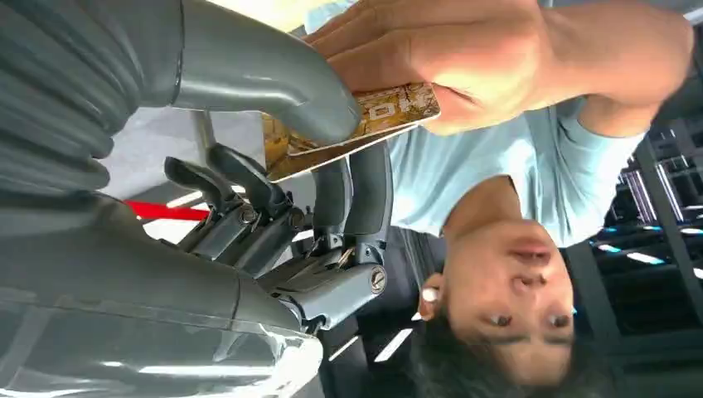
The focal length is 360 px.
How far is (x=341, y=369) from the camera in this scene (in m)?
3.976

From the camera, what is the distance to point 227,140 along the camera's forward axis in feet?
9.068

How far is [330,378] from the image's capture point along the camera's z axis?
3.835 m

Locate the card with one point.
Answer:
(383, 113)
